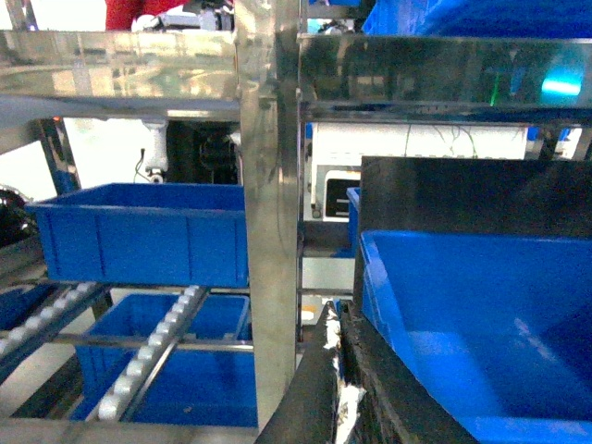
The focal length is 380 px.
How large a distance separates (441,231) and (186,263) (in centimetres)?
50.0

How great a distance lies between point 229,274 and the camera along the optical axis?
77.3 centimetres

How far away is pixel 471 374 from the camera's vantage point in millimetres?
500

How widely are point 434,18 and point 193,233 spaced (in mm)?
606

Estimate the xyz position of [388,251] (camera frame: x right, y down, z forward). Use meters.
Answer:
(0.124, 0.032, 0.549)

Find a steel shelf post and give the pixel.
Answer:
(268,214)

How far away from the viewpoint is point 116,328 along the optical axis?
1.077 meters

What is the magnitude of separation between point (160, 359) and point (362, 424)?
0.553 meters

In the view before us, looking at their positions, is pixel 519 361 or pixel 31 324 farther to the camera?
pixel 31 324

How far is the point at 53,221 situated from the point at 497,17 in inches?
32.26

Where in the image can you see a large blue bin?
(481,314)

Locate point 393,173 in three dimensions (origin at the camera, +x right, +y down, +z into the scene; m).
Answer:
(0.129, -0.080, 0.532)

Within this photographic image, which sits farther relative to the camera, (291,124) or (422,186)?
(422,186)

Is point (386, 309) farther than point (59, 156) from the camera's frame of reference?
No

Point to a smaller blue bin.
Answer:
[148,231]

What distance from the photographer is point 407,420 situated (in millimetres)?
61

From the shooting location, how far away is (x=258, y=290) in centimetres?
29.0

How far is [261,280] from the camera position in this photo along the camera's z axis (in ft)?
0.935

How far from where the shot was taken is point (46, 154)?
991mm

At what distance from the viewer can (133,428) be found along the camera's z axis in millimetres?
408
